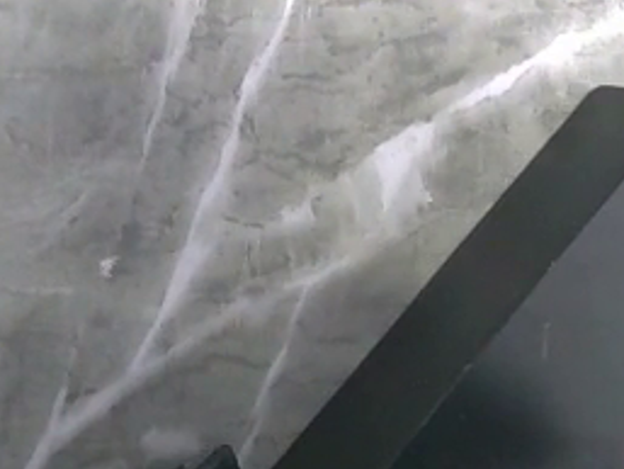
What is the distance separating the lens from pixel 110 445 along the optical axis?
0.147 m

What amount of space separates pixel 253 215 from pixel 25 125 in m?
0.034

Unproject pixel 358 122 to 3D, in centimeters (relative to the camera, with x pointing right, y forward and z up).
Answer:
(0.8, 15.3, 1.7)

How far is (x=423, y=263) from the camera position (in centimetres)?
16.1

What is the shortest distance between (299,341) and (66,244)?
38 millimetres

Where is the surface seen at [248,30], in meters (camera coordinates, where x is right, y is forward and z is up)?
(-0.008, 0.145, 0.029)

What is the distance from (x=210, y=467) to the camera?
140 mm

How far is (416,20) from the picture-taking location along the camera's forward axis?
15.4 cm

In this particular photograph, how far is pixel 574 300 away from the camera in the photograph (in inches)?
5.47

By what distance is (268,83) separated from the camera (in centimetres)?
14.7

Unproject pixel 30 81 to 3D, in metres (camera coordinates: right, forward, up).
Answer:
(-0.036, 0.135, 0.019)

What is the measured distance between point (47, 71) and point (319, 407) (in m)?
0.065

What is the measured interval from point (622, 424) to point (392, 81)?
0.217ft

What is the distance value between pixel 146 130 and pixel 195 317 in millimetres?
28

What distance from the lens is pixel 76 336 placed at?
0.468ft

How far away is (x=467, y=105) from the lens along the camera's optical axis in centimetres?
16.0

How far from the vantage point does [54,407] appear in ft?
0.470

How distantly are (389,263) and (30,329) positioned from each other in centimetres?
5.6
